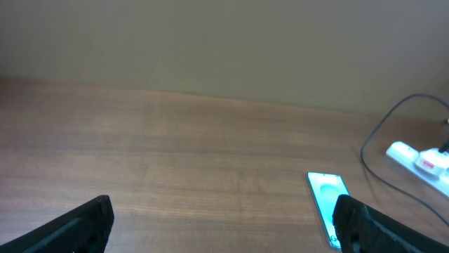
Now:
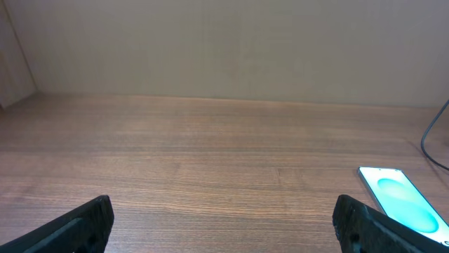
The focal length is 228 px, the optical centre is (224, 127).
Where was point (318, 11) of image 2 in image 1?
[288, 21]
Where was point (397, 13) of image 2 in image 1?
[356, 31]
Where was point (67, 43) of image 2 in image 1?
[25, 25]
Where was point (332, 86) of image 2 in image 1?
[295, 90]
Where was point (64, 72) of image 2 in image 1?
[21, 55]
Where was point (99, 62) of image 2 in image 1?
[64, 48]
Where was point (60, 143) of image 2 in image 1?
[22, 138]
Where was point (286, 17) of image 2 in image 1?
[258, 23]
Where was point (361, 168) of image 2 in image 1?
[309, 173]
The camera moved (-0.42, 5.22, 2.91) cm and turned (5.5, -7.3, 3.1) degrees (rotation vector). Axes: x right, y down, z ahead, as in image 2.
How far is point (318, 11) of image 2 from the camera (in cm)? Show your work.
In image 1: (288, 21)
Lens distortion: small
With the camera's turn undone = (288, 21) rotated by (-5.5, 7.3, -3.1) degrees = (312, 39)
Disparity in y = 39 − 11 = 28 px
Pixels from centre = 39 − 127 = -88 px
Depth = (focal length × move down − pixels from centre × move ahead) / disparity = (228 × 5.22 − (-88) × 2.91) / 28 = (1190.16 − (-256.08)) / 28 = 1446.24 / 28 = 51.7 cm
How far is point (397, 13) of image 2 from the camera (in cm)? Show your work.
In image 1: (356, 31)
Lens distortion: small
With the camera's turn undone = (356, 31) rotated by (-5.5, 7.3, -3.1) degrees = (387, 41)
Disparity in y = 41 − 13 = 28 px
Pixels from centre = 41 − 127 = -86 px
Depth = (focal length × move down − pixels from centre × move ahead) / disparity = (228 × 5.22 − (-86) × 2.91) / 28 = (1190.16 − (-250.26)) / 28 = 1440.42 / 28 = 51.4 cm
